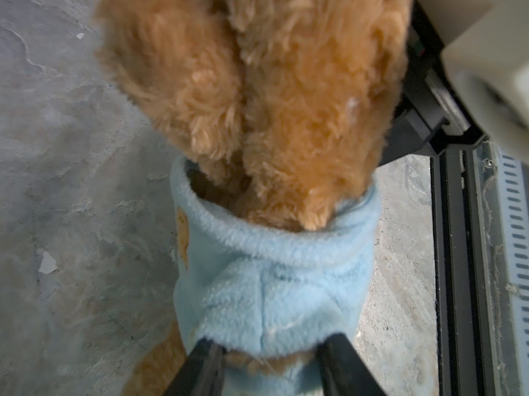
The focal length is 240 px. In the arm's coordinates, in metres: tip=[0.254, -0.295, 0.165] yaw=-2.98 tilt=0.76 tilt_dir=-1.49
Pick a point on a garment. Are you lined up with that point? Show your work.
Garment: pixel (268, 282)
Going straight down, the gripper lands at: (269, 327)
Gap right in the image ≈ -0.001 m
Gap up in the image ≈ 0.016 m
Image right, in the arm's axes = (cos(yaw), sin(yaw)) = (cos(-2.98), sin(-2.98)) = (-0.987, -0.161)
Image up, in the arm's axes = (-sin(yaw), cos(yaw)) = (0.161, -0.987)
Move = gap right · image right + gap up · image up = -0.001 · (-0.987, -0.161) + 0.016 · (0.161, -0.987) = (0.004, -0.016) m
Goal = tip + move = (0.254, -0.295) + (0.004, -0.016) = (0.258, -0.311) m
Distance to move = √(0.004² + (-0.016)²) = 0.016 m
Lined up (within 0.02 m)? 0.016 < 0.02, so yes
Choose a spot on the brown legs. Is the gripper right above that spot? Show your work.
Brown legs: pixel (286, 95)
Going straight down, the gripper lands at: (269, 327)
Gap right in the image ≈ 0.002 m
Gap up in the image ≈ 0.062 m
Image right, in the arm's axes = (cos(yaw), sin(yaw)) = (cos(-2.98), sin(-2.98)) = (-0.987, -0.161)
Image up, in the arm's axes = (-sin(yaw), cos(yaw)) = (0.161, -0.987)
Move = gap right · image right + gap up · image up = 0.002 · (-0.987, -0.161) + 0.062 · (0.161, -0.987) = (0.008, -0.062) m
Goal = tip + move = (0.254, -0.295) + (0.008, -0.062) = (0.262, -0.357) m
Distance to move = √(0.008² + (-0.062)²) = 0.063 m
Lined up (within 0.02 m)? 0.063 ≥ 0.02, so no
